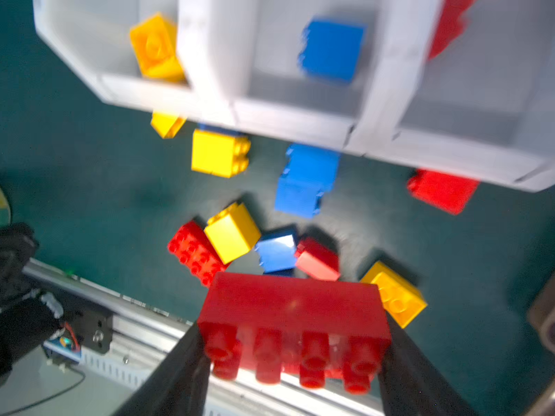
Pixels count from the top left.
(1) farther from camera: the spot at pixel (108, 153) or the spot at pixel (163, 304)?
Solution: The spot at pixel (163, 304).
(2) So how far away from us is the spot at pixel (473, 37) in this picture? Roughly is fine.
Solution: 16 centimeters.
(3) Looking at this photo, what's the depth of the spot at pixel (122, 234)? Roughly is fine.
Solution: 30 centimeters.
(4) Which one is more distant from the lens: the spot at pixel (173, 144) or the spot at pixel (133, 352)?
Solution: The spot at pixel (133, 352).
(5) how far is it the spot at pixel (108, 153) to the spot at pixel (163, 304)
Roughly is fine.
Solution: 18 centimeters.
